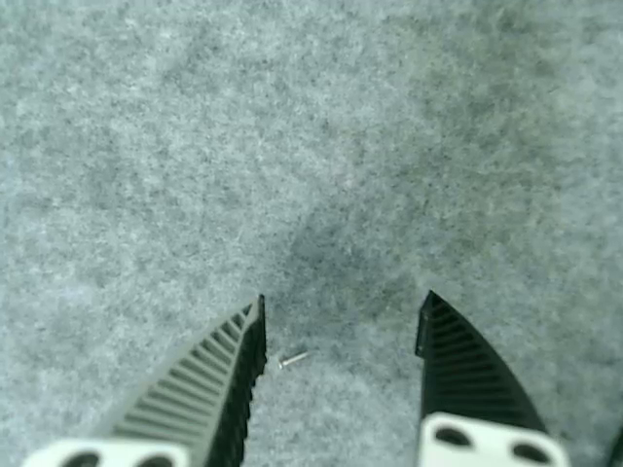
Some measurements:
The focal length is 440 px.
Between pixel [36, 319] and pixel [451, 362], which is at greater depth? pixel [36, 319]
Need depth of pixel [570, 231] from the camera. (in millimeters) 135 mm
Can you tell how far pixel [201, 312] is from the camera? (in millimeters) 132 mm
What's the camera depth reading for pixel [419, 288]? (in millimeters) 135 mm
